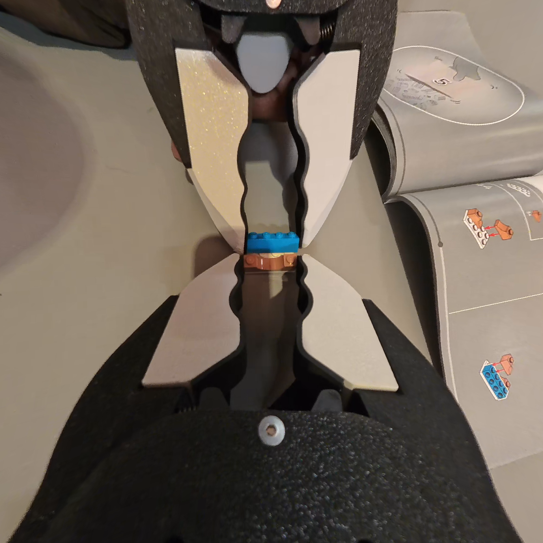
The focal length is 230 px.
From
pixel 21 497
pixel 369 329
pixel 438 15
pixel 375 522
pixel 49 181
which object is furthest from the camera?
pixel 438 15

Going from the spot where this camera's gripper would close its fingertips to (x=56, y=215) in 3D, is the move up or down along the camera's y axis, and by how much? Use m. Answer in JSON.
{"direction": "up", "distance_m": 0.027}

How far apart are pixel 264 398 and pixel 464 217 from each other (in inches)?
6.38

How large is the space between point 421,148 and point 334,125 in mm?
85

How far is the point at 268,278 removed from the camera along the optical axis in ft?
0.487

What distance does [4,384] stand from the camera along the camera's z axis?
122 mm

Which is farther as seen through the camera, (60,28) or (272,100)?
(60,28)

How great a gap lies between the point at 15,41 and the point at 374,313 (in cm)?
29.8

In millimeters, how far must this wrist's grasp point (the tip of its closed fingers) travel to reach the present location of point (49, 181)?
151

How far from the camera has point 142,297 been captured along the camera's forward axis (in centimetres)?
13.8

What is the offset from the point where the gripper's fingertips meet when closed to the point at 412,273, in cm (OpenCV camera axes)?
(9.9, 1.0, 1.4)

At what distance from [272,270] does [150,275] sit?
0.076 metres

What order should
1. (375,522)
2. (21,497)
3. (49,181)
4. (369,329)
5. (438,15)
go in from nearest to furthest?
(375,522), (369,329), (21,497), (49,181), (438,15)

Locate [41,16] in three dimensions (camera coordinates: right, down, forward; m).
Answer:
(-0.152, -0.168, 0.150)

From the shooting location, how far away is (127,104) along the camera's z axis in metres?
0.163

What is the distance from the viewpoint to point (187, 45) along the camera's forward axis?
8.3 centimetres

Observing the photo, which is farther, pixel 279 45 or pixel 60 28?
pixel 60 28

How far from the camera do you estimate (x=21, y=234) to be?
0.138 metres

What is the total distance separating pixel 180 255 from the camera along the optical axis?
0.478 feet

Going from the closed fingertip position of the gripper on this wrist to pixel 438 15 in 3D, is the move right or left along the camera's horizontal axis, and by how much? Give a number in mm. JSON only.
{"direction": "right", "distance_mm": 155}

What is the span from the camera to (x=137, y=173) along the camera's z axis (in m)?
0.154

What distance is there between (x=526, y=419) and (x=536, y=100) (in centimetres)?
22.0

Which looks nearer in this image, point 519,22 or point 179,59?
point 179,59

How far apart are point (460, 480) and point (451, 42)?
1.046ft

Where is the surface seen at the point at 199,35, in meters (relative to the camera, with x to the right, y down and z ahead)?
(-0.026, -0.085, 0.082)

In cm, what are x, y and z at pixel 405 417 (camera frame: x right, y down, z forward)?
(3.4, 3.6, 5.7)

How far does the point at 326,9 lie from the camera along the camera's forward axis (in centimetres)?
8.0
